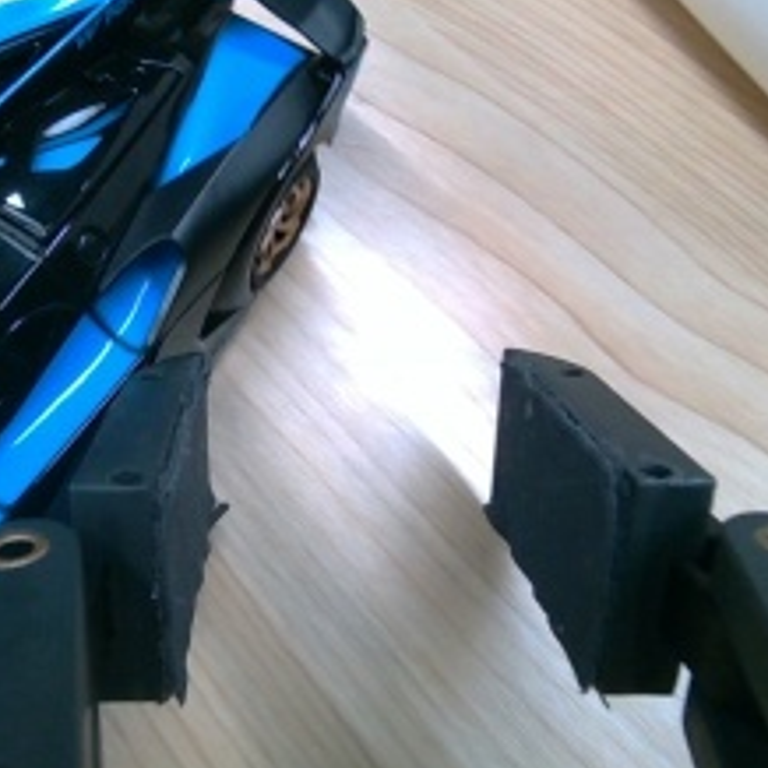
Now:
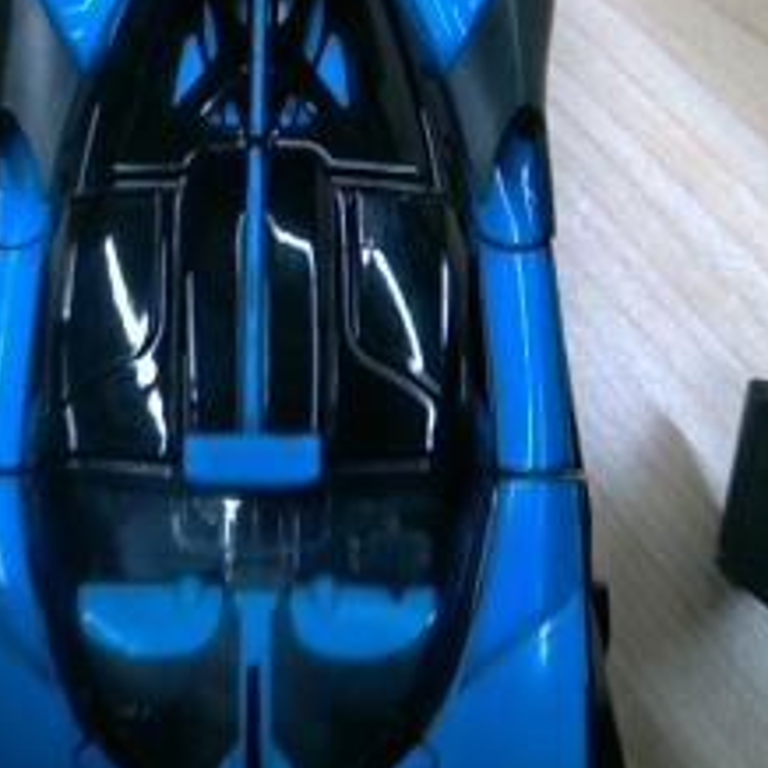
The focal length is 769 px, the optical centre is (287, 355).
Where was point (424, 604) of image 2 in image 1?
moved
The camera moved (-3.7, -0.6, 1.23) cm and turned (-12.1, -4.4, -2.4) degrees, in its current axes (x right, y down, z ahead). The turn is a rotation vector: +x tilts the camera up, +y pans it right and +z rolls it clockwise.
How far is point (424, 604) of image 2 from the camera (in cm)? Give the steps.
Match in image 1: it moved, so can't triangulate
Depth by eye ≈ 6.7 cm
